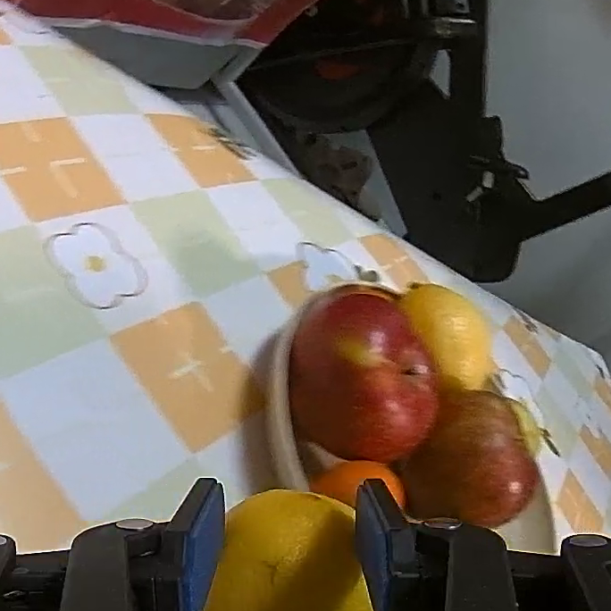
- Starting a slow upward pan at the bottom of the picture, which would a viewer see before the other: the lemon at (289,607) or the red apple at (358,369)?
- the lemon
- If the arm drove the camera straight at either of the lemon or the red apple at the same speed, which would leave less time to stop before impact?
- the lemon
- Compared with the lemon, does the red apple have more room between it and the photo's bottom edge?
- yes
